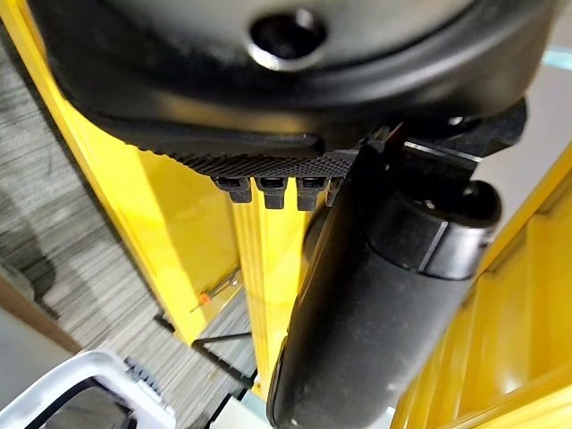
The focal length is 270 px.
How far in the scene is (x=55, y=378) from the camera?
1.047 ft

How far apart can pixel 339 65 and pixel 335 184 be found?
97 mm

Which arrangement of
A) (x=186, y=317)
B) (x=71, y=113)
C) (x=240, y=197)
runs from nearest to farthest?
1. (x=240, y=197)
2. (x=71, y=113)
3. (x=186, y=317)

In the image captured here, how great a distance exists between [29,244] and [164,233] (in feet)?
0.956

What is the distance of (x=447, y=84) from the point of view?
4.4cm

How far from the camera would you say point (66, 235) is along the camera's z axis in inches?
27.30

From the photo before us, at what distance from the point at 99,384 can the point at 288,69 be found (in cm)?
53.9

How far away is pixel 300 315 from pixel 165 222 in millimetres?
714

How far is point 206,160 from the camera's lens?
0.098 meters

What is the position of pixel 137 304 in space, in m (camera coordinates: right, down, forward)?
(-0.577, 0.282, 0.973)

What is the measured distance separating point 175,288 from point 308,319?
857 mm

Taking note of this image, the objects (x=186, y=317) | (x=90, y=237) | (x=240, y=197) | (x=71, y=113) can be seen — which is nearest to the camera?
(x=240, y=197)

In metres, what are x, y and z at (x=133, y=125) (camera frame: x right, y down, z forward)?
(-0.033, -0.020, 0.054)

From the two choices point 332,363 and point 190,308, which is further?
point 190,308

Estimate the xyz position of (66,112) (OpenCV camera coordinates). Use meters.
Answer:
(-0.378, -0.184, 0.440)

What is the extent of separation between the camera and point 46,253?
0.669 m

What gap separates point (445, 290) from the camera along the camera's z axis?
5.7cm

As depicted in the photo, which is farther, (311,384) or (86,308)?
(86,308)

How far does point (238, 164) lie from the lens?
0.341ft

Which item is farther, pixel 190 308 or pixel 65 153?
pixel 190 308

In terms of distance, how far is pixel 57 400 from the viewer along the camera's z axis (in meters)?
0.356

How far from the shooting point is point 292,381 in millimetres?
77
